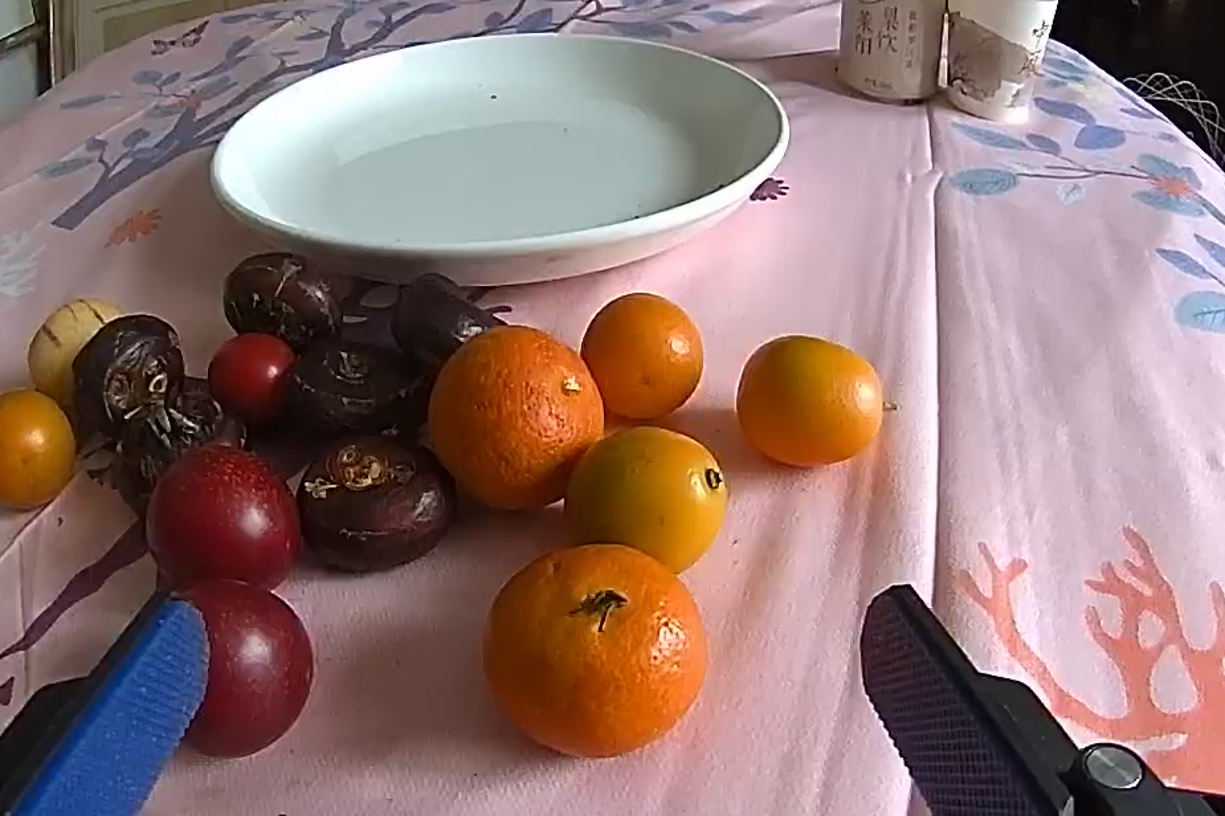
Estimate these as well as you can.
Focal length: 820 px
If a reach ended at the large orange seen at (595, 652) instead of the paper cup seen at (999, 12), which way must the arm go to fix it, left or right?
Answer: right
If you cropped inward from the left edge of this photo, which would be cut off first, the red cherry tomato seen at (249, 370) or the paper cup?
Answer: the red cherry tomato
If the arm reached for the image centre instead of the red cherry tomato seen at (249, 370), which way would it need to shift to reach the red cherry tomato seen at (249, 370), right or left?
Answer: left
